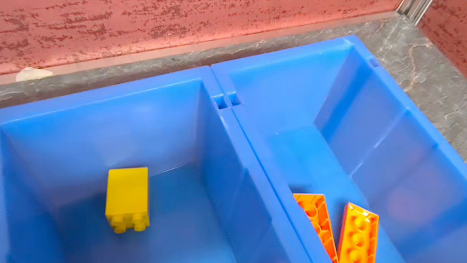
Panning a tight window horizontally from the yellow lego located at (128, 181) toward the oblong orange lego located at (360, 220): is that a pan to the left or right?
right

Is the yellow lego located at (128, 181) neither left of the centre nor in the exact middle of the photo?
no

